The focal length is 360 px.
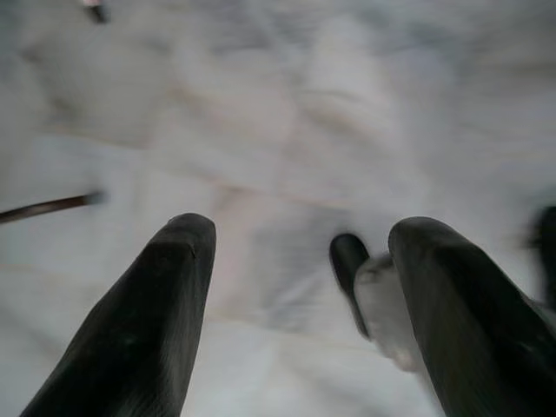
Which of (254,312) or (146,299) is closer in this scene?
(146,299)

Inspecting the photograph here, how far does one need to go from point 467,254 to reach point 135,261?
67 mm

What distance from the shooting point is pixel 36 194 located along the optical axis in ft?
2.733

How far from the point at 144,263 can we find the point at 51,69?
3.219ft

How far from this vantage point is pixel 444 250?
0.234ft

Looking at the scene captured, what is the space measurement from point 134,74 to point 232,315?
1.913ft

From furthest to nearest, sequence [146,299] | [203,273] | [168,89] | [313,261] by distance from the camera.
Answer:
[168,89]
[313,261]
[203,273]
[146,299]

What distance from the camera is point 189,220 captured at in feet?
0.301

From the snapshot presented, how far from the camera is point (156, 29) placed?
0.789 meters

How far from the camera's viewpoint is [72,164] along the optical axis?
82.2 cm

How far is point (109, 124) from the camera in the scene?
80.9 centimetres

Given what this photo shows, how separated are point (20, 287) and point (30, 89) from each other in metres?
0.479

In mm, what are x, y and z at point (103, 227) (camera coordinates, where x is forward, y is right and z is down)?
(806, -409, 43)

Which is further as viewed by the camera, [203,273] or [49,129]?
[49,129]

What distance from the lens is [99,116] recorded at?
81.3 centimetres

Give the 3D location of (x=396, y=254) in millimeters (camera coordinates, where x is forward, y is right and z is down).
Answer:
(99, 33, 13)

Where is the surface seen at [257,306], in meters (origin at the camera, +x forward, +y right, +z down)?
(0.676, -0.046, 0.188)

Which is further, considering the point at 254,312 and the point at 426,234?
the point at 254,312

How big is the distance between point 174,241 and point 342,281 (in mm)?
491

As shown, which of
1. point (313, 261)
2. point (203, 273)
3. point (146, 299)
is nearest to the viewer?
point (146, 299)

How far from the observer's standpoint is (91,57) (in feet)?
2.673

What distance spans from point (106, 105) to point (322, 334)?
69.7 cm

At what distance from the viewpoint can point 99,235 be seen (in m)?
0.807
